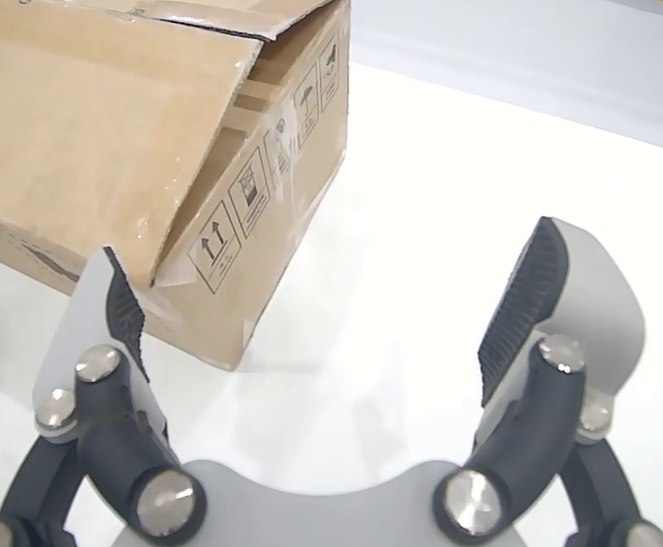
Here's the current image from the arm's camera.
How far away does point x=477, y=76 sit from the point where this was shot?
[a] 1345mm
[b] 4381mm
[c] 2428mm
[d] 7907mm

[a]

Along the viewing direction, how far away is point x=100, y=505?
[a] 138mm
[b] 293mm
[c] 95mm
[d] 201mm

[b]

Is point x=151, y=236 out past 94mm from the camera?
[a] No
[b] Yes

[b]

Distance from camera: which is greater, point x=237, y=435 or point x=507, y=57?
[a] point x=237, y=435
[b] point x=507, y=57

[b]

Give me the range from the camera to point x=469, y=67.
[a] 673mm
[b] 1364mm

[b]

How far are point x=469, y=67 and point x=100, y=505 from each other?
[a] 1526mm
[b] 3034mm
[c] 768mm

[a]

